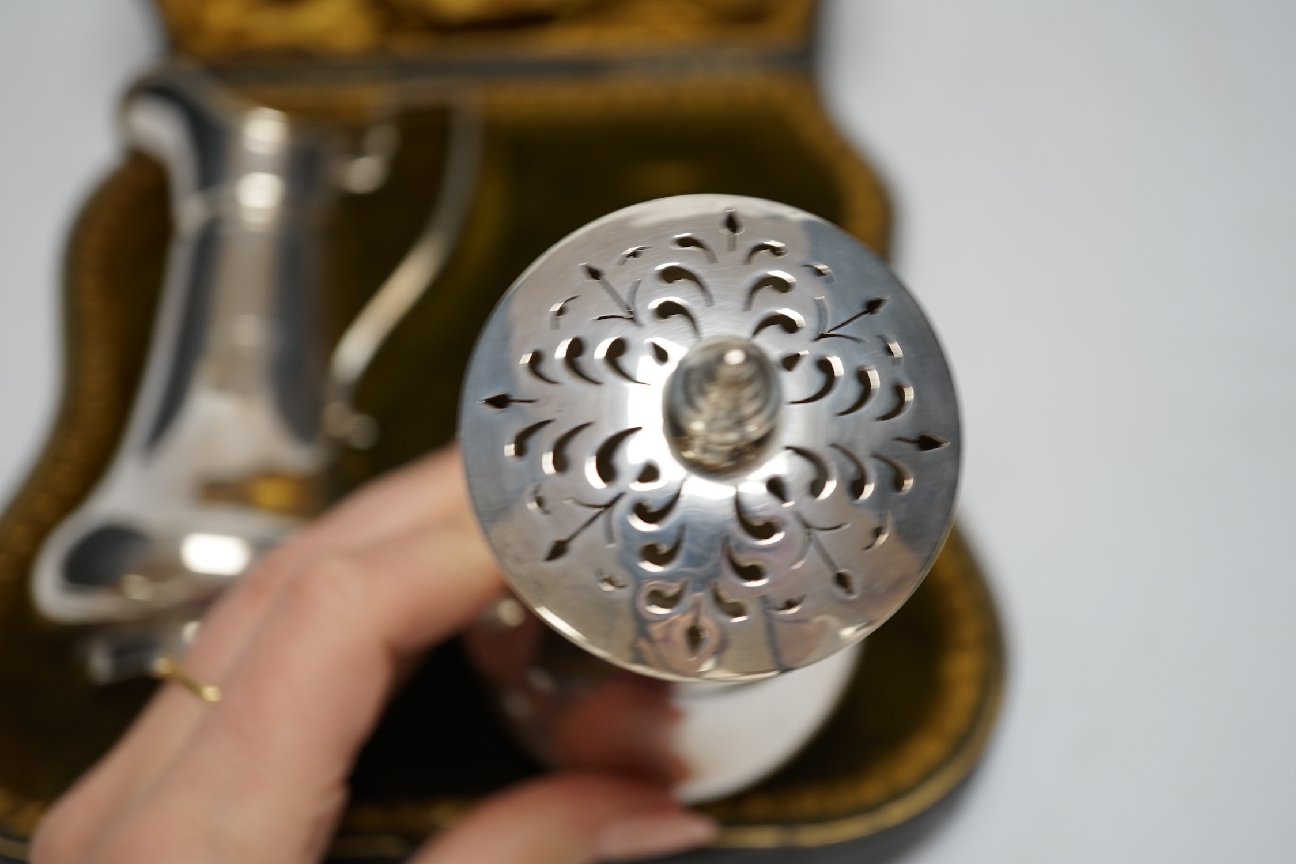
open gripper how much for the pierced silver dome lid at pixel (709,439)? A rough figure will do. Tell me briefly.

Around 5 centimeters across.

